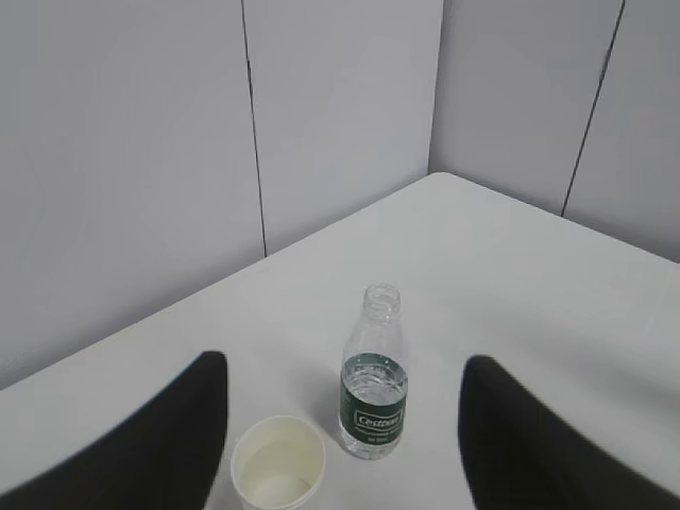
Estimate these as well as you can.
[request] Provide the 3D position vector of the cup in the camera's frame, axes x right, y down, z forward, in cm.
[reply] -5.0, 18.0, 43.6
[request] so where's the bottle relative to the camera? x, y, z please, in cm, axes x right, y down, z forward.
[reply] 2.9, 13.1, 44.7
